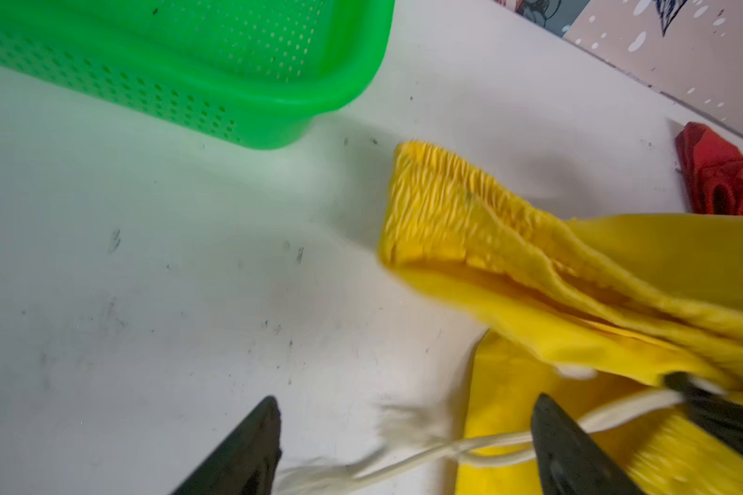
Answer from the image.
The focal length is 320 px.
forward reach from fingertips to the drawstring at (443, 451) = 6.3 centimetres
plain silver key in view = 0
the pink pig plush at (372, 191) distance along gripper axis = pink pig plush not found
